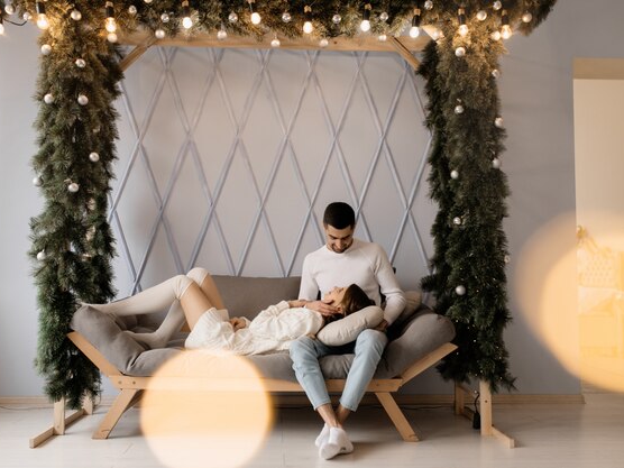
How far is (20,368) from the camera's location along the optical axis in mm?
3399

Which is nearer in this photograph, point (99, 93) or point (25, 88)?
point (99, 93)

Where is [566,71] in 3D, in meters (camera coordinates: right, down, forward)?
(1.50, -0.96, 3.70)

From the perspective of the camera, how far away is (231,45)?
3.43 m

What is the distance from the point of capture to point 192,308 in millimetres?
2902

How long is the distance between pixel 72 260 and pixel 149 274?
74cm

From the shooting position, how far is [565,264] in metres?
3.64

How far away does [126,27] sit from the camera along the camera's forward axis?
2933 millimetres

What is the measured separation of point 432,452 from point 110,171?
6.78 ft

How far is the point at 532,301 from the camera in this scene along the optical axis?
3.60 metres

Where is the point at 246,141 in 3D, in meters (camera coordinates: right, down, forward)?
(-0.38, -0.54, 3.62)

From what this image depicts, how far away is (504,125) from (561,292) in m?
1.03

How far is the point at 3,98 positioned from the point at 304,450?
2534mm

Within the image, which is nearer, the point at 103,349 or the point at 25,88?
the point at 103,349

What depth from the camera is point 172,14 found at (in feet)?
9.45

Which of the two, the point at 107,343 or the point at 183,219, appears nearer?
the point at 107,343

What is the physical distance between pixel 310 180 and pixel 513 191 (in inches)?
46.8

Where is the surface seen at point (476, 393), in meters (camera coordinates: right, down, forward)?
(0.84, 0.82, 3.20)

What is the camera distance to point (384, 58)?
3657 mm

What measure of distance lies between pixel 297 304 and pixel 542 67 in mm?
2056

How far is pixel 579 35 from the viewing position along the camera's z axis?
12.2 ft
